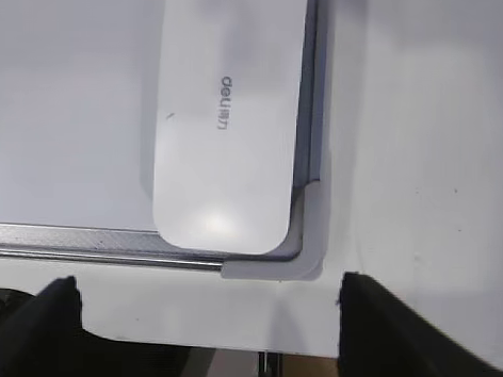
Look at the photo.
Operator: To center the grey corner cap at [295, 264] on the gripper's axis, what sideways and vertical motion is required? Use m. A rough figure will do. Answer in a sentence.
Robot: In the gripper's frame, pointing the fingers straight at the grey corner cap at [295, 264] calls for a shift of 0.04 m to the right and 0.06 m down.
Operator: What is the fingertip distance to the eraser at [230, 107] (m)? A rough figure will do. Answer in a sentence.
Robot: Distance from the claw tips to the eraser at [230, 107] is estimated at 0.12 m.
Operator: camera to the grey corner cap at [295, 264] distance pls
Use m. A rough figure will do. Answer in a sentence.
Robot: The grey corner cap at [295, 264] lies at roughly 0.24 m from the camera.
